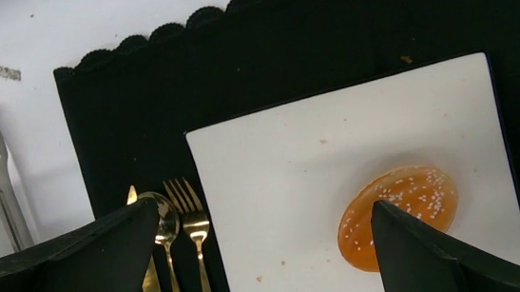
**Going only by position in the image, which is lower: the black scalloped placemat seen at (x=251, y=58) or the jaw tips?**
The jaw tips are lower in the image.

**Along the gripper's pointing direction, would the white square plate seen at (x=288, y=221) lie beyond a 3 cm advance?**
Yes.

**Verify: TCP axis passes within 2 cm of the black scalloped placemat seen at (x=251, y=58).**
No.

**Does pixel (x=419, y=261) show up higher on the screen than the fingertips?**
No.

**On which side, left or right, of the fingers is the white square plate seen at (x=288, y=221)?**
The answer is right.

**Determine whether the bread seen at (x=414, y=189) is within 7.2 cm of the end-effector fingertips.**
No.

